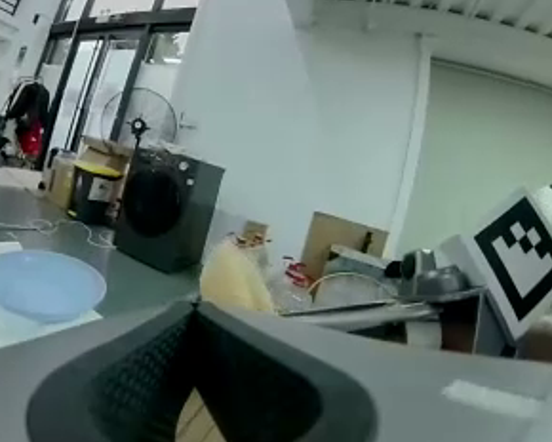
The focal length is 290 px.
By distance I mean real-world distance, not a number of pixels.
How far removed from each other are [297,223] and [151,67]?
2.621 metres

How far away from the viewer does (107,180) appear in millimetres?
2260

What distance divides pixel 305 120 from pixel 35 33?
4.967 metres

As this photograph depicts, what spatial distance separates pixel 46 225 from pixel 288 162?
6.812 ft

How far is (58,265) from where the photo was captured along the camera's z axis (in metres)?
0.515

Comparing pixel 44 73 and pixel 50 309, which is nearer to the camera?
pixel 50 309

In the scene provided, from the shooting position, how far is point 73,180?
2.177 m

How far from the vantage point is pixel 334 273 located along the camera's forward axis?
1845 mm

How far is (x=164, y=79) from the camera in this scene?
297.1cm

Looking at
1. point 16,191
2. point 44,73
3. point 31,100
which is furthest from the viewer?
point 44,73

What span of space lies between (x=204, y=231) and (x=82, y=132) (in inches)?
105.52

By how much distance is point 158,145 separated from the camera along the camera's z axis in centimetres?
198.0

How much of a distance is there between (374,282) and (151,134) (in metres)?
2.453

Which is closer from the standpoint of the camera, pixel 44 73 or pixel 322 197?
pixel 322 197

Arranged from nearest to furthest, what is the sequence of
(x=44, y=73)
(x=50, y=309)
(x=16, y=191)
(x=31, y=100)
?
(x=50, y=309) → (x=16, y=191) → (x=31, y=100) → (x=44, y=73)

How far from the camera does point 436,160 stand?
2.281m

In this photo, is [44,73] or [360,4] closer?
[360,4]

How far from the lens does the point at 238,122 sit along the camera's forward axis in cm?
252.9

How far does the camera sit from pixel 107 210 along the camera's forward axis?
2.390m

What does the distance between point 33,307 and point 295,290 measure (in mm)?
1489

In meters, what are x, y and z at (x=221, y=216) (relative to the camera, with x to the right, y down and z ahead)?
(-0.471, -0.036, 2.527)

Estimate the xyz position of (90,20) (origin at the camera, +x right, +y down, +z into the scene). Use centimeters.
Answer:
(-272.3, -309.4, 309.6)

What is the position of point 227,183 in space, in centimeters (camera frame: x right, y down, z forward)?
(-43.1, -33.3, 258.1)
